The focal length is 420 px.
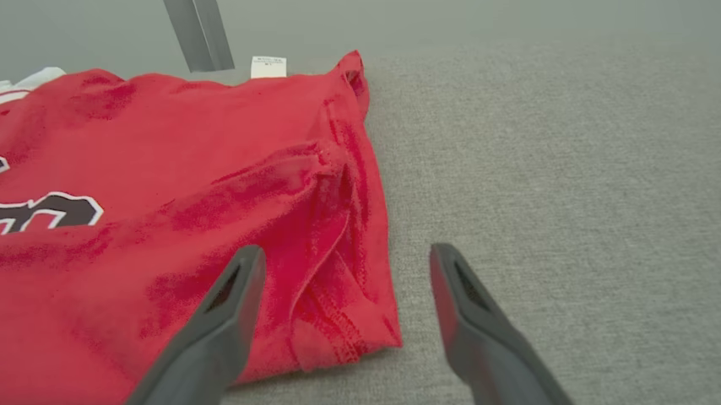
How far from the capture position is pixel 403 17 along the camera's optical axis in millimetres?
623

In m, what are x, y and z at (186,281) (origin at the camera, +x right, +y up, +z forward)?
(-0.064, -0.029, 0.147)

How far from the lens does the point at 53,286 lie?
0.540 ft

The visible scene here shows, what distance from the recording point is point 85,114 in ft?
0.883

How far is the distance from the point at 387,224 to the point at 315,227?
1.34 inches

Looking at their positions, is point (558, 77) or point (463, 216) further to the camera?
point (558, 77)

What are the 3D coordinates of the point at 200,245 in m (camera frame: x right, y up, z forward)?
(-0.062, -0.017, 0.157)

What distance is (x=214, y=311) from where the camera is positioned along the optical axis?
0.080 meters

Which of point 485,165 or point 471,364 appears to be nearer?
point 471,364

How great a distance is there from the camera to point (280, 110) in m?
0.264

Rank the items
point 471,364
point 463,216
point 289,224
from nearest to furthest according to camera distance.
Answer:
1. point 471,364
2. point 289,224
3. point 463,216

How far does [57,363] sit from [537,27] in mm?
706

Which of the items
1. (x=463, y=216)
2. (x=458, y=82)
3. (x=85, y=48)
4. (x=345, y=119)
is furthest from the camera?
(x=85, y=48)

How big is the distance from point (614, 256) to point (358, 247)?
0.346ft

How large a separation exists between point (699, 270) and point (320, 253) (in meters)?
0.151

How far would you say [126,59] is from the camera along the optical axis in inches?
25.25

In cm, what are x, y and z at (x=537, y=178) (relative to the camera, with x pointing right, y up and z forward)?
(8.8, 1.2, 21.4)

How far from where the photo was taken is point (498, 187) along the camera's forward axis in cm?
21.0

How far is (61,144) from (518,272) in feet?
0.894

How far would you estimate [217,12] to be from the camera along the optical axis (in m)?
0.601

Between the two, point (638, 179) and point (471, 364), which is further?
point (638, 179)

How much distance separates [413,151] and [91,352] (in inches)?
7.01

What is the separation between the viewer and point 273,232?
15.5cm
